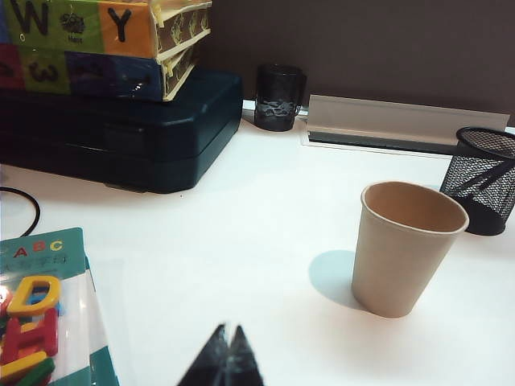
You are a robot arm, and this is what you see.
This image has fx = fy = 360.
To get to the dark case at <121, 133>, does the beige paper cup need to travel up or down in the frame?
Up.
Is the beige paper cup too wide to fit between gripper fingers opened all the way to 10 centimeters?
No.
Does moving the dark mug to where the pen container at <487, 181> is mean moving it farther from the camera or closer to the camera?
Closer.
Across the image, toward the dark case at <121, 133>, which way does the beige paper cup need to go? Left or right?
Left.
